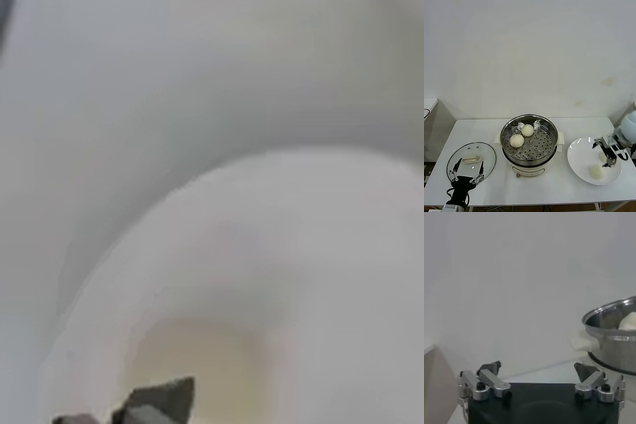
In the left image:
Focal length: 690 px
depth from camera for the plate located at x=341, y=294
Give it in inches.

15.7 in

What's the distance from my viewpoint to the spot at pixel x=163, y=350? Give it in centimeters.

39.2 cm

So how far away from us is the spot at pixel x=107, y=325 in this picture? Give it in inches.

15.0 in

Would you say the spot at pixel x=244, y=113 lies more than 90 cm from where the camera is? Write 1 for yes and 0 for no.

0

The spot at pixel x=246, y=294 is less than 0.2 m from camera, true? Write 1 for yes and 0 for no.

0

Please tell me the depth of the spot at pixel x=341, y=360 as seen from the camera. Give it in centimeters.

40.2 cm

